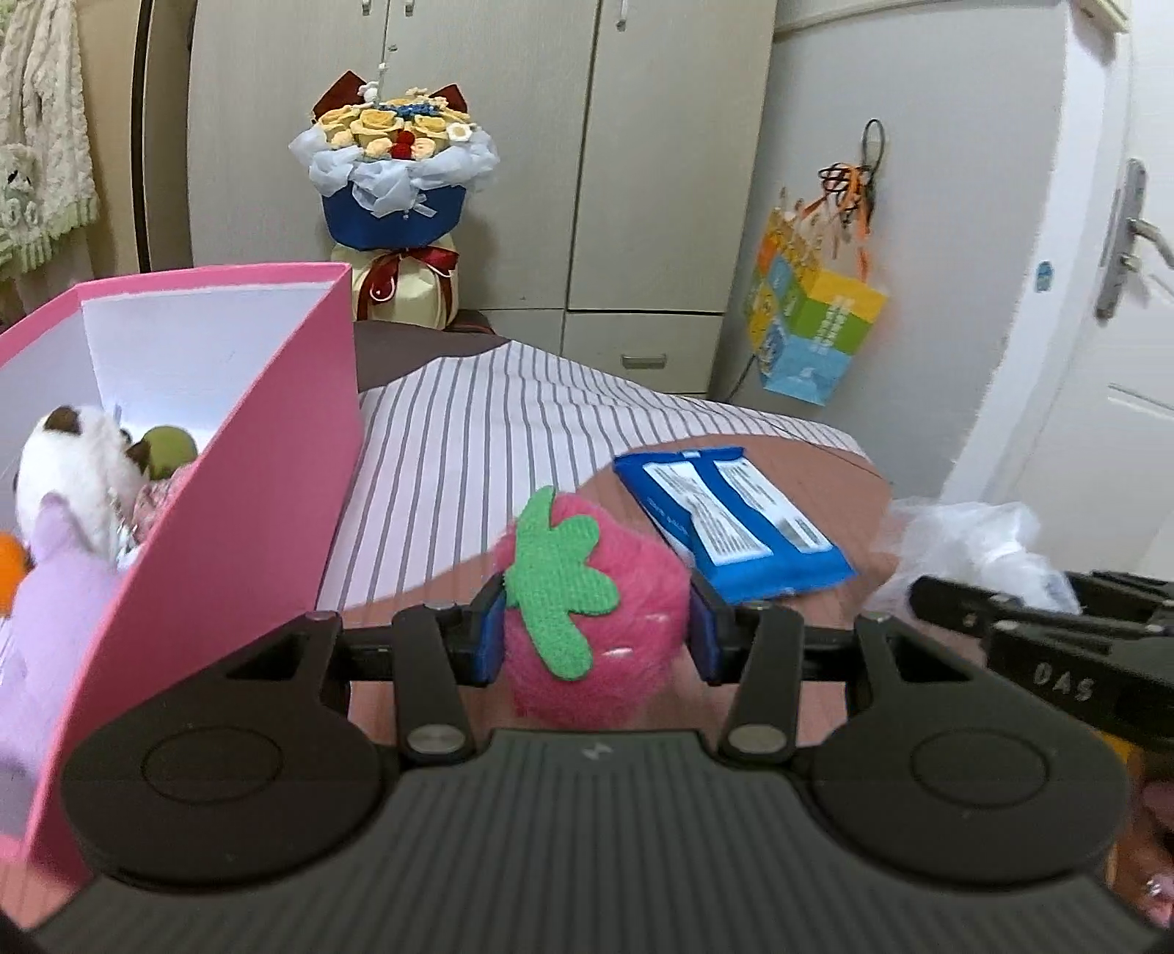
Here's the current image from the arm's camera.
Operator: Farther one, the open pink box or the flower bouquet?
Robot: flower bouquet
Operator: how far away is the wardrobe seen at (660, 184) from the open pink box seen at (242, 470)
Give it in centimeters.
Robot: 96.9
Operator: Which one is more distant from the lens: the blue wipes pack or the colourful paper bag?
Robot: colourful paper bag
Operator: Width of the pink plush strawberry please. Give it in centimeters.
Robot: 4.5
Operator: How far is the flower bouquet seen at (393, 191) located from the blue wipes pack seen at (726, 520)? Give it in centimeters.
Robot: 55.2
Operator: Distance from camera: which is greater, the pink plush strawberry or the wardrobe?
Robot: wardrobe
